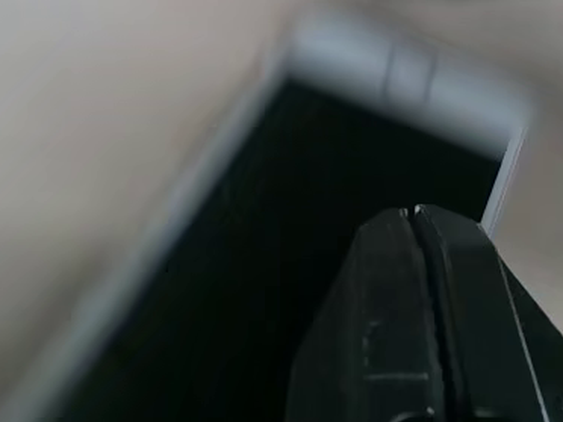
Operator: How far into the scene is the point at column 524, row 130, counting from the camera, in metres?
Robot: 0.139 metres from the camera.
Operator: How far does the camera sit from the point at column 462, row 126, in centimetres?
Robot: Roughly 13.8 centimetres from the viewpoint.
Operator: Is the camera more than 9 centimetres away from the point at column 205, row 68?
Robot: yes
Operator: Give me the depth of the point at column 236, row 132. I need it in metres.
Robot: Estimated at 0.134 metres.
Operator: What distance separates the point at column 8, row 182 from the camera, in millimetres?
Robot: 118 millimetres, roughly.
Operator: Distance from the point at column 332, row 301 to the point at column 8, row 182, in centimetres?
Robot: approx 7.6 centimetres
